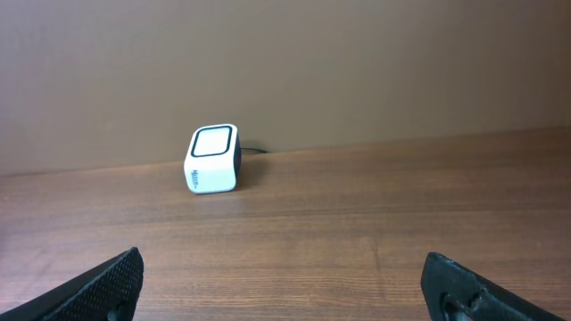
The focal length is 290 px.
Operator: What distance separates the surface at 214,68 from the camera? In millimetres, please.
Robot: About 578 mm
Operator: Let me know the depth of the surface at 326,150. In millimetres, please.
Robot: About 617 mm
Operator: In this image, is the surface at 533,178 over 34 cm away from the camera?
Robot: Yes
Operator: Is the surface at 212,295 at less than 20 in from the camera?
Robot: Yes
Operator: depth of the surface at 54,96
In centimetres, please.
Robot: About 63.4 cm
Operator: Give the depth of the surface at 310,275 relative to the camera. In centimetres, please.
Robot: About 32.3 cm
